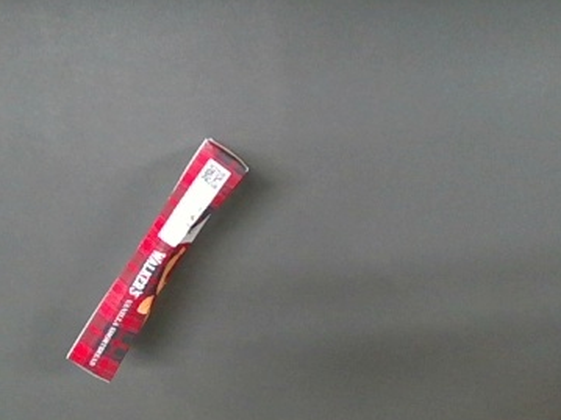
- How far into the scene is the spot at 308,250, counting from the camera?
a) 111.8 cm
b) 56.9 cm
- b
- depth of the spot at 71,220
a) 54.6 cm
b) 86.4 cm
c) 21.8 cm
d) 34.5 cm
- a
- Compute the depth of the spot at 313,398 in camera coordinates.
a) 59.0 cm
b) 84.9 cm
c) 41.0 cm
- a
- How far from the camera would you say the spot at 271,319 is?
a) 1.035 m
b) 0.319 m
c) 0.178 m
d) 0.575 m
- d
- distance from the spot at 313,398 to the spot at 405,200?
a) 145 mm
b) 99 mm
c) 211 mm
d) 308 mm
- c
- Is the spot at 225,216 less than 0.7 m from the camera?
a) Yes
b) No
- a
